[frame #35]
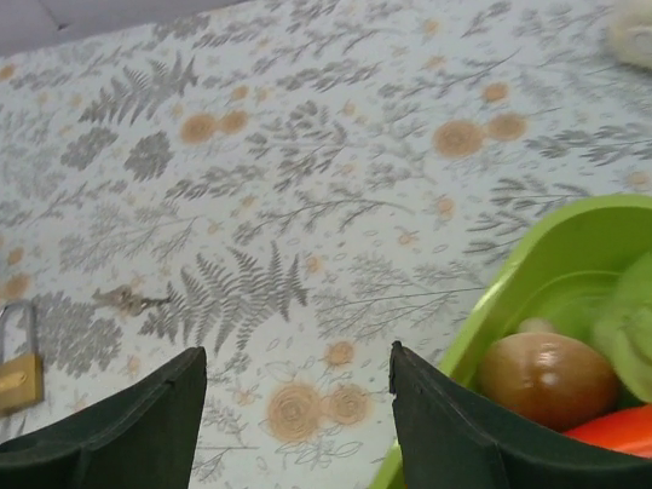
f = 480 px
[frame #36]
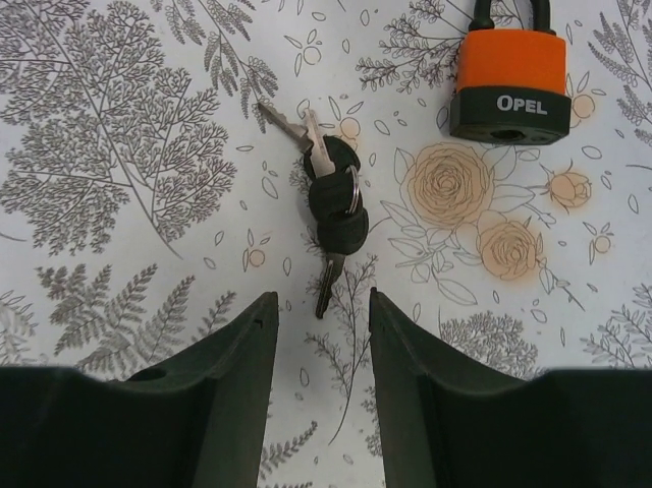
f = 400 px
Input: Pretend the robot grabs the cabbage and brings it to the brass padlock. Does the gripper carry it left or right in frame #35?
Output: left
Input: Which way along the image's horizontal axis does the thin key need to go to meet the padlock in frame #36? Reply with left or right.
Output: right
